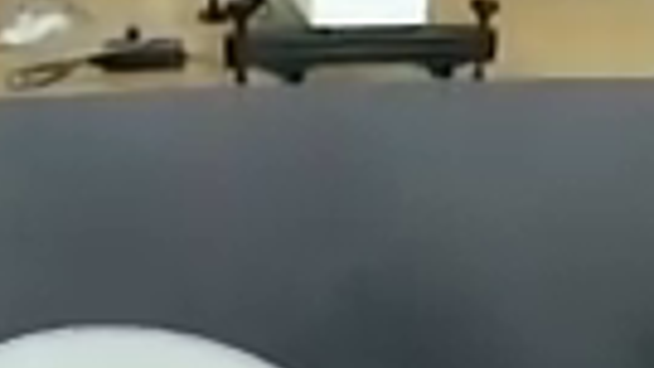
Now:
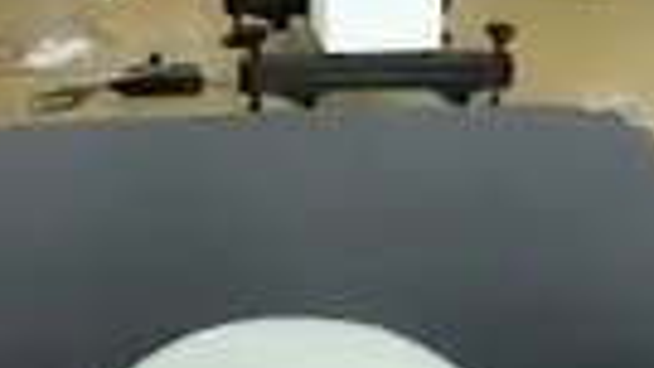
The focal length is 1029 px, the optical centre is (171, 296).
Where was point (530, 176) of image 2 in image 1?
[648, 148]
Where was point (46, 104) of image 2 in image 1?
[27, 79]
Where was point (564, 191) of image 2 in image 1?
out of view
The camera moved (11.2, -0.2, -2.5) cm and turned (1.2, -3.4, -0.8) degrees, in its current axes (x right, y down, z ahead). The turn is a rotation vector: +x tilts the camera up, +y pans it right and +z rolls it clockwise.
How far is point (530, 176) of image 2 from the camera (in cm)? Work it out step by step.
Match in image 1: (648, 148)
Lens distortion: too large to triangulate
Estimated depth ≈ 55.5 cm
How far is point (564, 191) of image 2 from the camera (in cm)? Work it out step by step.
Match in image 1: out of view, so can't triangulate
Estimated depth ≈ 54.1 cm
